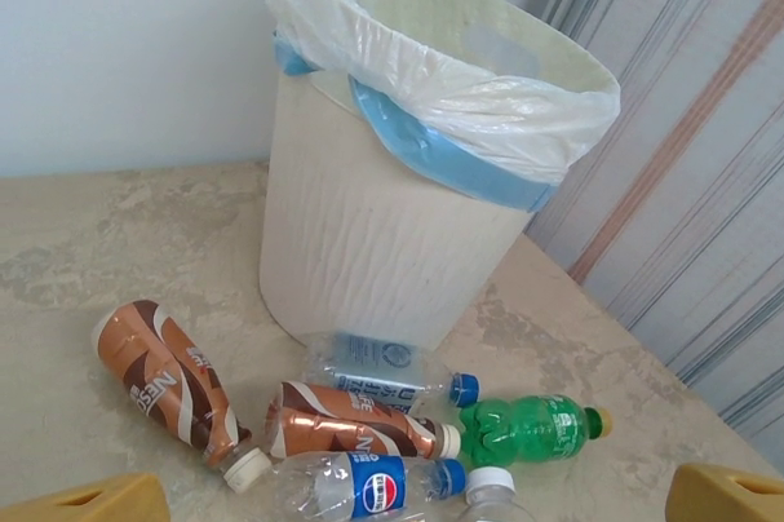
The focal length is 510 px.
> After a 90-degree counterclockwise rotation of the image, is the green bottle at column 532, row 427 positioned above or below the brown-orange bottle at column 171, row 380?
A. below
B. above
B
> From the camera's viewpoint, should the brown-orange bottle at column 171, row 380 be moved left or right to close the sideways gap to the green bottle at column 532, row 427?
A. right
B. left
A
